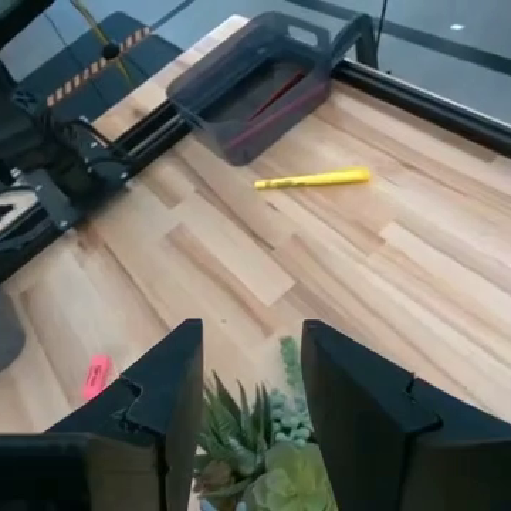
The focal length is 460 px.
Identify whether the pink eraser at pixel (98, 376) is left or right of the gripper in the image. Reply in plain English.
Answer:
The lateral correction needed for the pink eraser at pixel (98, 376) is to the left.
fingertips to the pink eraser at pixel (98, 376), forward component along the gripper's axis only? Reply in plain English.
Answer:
The forward offset of the pink eraser at pixel (98, 376) from the gripper's fingertips along the tool axis is 0.334m.
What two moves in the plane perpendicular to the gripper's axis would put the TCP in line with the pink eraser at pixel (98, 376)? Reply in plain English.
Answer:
To center the pink eraser at pixel (98, 376) on the tool axis, the gripper moves 0.138m left and 0.244m down.
